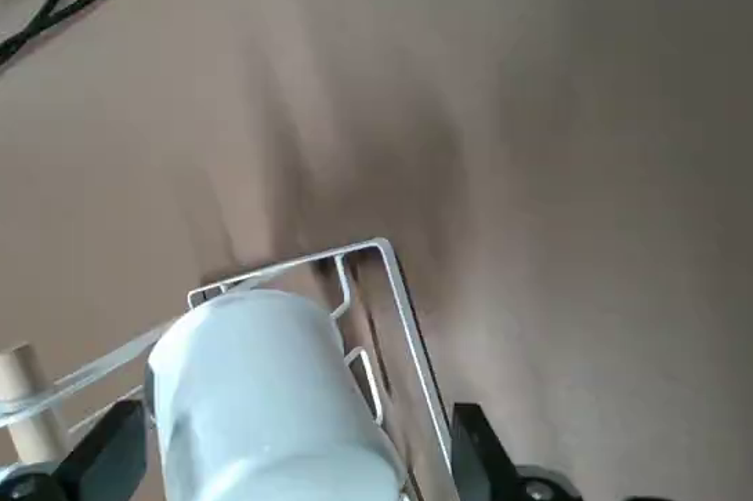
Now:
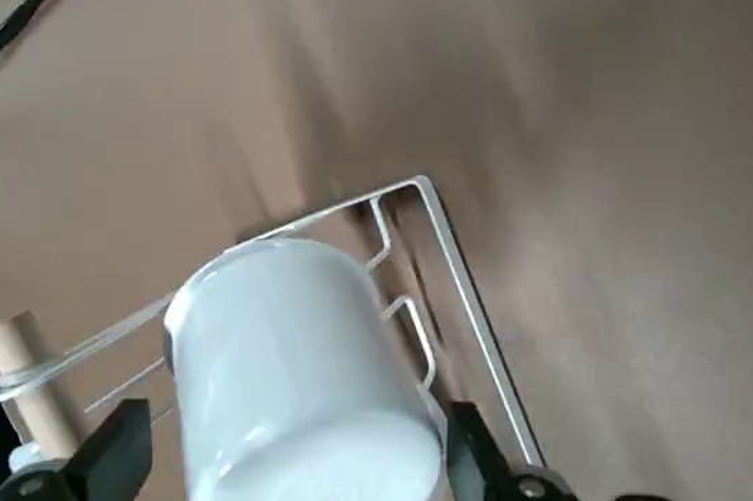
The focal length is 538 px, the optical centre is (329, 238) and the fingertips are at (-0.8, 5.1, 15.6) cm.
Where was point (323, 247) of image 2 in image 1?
[293, 299]
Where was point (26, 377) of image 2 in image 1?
[24, 405]
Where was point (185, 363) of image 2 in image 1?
[170, 402]
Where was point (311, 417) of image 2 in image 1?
[292, 452]
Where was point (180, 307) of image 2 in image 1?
[168, 348]
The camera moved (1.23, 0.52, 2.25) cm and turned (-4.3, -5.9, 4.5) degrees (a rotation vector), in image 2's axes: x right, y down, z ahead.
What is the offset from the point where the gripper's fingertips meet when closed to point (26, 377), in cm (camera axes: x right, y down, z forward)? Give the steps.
In image 1: (24, 405)
Lens distortion: small
With the camera's turn undone = (24, 405) rotated by (4.3, 5.9, -4.5) degrees = (110, 374)
Disparity in x = 110 − 26 = 84 px
Pixels from centre = 110 − 329 = -219 px
Depth = (focal length × move right − pixels from centre × move ahead) ÷ disparity = (538 × 1.23 − (-219) × 2.25) ÷ 84 = (661.74 − (-492.75)) ÷ 84 = 1154.49 ÷ 84 = 13.7 cm
Right of the camera = (x − centre x) × depth ÷ focal length = (26 − 329) × 13.7 ÷ 538 = -7.7 cm
Down from the camera = (y − centre y) × depth ÷ focal length = (377 − 238) × 13.7 ÷ 538 = 3.5 cm
Offset = (right, down, depth) − fingertips = (-7.7, 3.5, 13.7) − (-0.8, 5.1, 15.6) = (-6.9, -1.6, -1.9) cm
Is that point where the fingertips would close? no
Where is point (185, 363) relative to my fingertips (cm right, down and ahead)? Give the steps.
In image 1: (170, 402)
Lens distortion: small
With the camera's turn undone = (170, 402) rotated by (4.3, 5.9, -4.5) degrees = (242, 365)
Disparity in x = 242 − 185 = 57 px
Pixels from centre = 242 − 329 = -87 px
Depth = (focal length × move right − pixels from centre × move ahead) ÷ disparity = (538 × 1.23 − (-87) × 2.25) ÷ 57 = (661.74 − (-195.75)) ÷ 57 = 857.49 ÷ 57 = 15.0 cm
Right of the camera = (x − centre x) × depth ÷ focal length = (185 − 329) × 15.0 ÷ 538 = -4.0 cm
Down from the camera = (y − centre y) × depth ÷ focal length = (363 − 238) × 15.0 ÷ 538 = 3.5 cm
Offset = (right, down, depth) − fingertips = (-4.0, 3.5, 15.0) − (-0.8, 5.1, 15.6) = (-3.2, -1.6, -0.6) cm
Is that point where the fingertips would close? maybe
